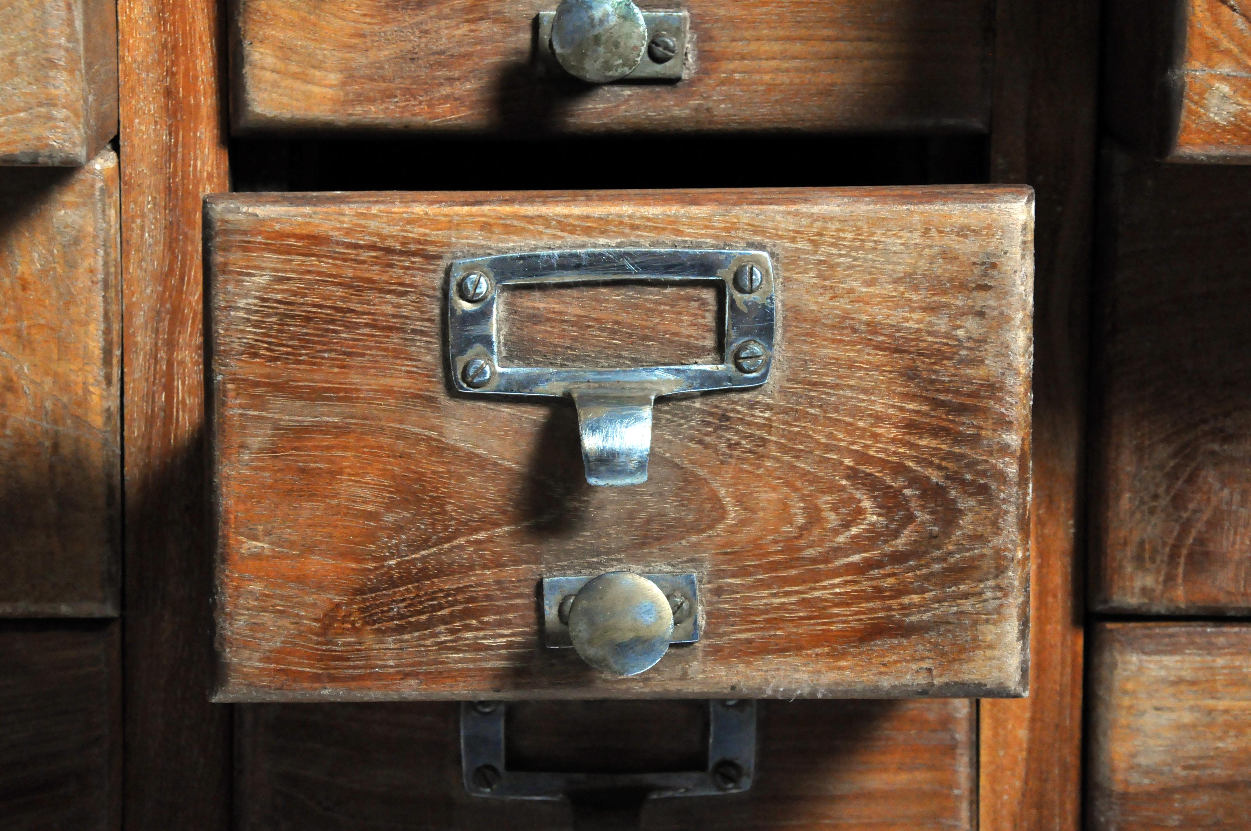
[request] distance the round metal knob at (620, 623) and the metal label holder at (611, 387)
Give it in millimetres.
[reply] Somewhere around 48mm.
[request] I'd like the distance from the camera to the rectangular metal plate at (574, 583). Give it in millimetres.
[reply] 350mm.
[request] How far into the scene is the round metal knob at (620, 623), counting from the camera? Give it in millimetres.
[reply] Looks like 332mm.
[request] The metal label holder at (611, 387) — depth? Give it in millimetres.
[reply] The camera is 345mm from the metal label holder at (611, 387).
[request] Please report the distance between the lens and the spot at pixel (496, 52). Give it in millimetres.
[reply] Maybe 386mm.
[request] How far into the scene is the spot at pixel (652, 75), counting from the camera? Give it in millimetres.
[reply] 387mm or so.
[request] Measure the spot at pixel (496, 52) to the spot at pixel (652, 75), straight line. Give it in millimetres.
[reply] Best guess: 36mm.
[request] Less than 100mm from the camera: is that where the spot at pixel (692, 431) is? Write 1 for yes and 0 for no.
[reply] 0
